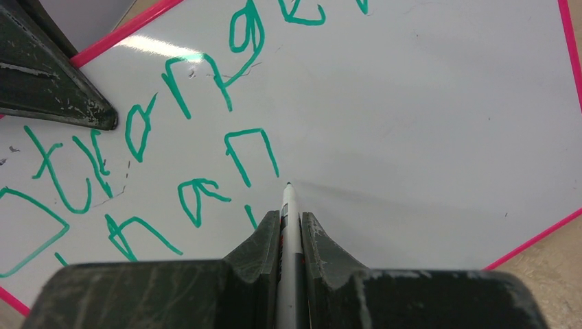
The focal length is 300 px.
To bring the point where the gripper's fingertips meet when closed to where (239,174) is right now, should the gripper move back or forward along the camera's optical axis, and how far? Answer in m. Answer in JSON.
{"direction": "forward", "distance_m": 0.047}

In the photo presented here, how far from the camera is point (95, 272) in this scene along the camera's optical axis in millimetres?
35

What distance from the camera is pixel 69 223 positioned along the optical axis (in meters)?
0.186

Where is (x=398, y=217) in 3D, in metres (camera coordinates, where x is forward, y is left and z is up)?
(0.224, -0.077, -0.037)

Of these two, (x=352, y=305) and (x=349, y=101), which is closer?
(x=352, y=305)

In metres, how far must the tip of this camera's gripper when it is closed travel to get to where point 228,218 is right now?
0.071

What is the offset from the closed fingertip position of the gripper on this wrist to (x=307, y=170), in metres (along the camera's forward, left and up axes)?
(0.053, -0.009, 0.025)

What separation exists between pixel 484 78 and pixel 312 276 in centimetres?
19.8

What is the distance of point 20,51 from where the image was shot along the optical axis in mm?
146

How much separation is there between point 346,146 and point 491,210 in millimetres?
135

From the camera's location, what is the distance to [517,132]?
0.712 ft

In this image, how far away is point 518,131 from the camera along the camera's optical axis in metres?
0.217

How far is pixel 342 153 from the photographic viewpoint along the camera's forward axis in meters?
0.202

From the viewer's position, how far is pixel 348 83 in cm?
18.8

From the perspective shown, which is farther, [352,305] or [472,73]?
[472,73]

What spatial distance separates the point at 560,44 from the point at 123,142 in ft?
0.966

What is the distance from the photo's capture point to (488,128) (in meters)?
0.212

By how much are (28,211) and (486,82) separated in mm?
307

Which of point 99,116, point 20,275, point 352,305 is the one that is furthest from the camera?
point 20,275

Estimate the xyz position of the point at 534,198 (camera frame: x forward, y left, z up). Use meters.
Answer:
(0.238, -0.193, -0.024)

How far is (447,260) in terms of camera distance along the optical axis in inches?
9.61

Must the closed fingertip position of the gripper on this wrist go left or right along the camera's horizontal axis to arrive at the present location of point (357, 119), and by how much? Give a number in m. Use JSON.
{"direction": "right", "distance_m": 0.042}

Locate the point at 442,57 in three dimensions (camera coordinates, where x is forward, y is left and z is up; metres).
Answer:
(0.192, -0.094, 0.073)

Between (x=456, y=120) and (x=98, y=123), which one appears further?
(x=456, y=120)

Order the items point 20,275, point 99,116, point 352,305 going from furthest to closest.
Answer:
point 20,275
point 99,116
point 352,305

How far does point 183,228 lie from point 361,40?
16.7 cm

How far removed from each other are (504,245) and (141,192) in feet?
0.935
